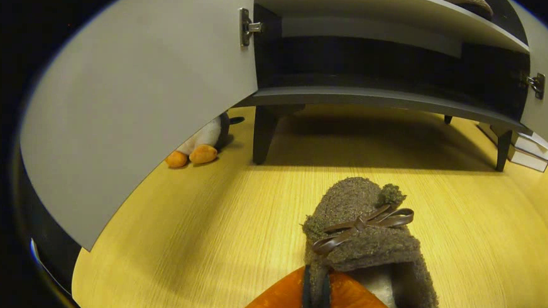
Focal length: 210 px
(1) What's the z-distance of the spot at pixel column 306, row 283 from the camera (metres)? Return JSON.
Solution: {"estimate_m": 0.096}
(2) Along the viewing direction, how far away is the spot at pixel column 186, row 244 (metres)? Return JSON.
Solution: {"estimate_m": 0.202}
(3) Give me the range from the camera to the spot at pixel column 315, row 304. (in metres) Return JSON.
Solution: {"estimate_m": 0.075}
(4) How far is the spot at pixel column 186, row 244 away from the spot at pixel column 361, row 175 (metres)? Return JSON.
Solution: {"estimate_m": 0.254}
(5) How far off is the spot at pixel column 340, row 285 from whoever took this picture (metres)? Return JSON.
Solution: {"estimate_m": 0.091}
